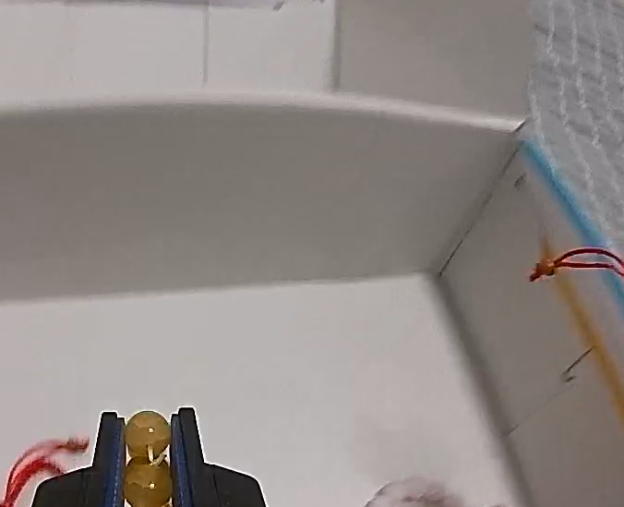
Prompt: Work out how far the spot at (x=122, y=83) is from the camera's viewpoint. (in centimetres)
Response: Its depth is about 40.8 centimetres.

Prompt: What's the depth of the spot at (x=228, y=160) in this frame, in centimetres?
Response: Estimated at 24.3 centimetres.

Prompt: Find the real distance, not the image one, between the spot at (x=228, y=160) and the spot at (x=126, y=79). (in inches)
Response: About 8.5 inches apart.

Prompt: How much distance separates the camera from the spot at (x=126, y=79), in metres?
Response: That's 0.408 metres.

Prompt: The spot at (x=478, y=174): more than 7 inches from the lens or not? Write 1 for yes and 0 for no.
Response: 1

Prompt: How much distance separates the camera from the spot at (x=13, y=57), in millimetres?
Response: I'd estimate 364 millimetres.

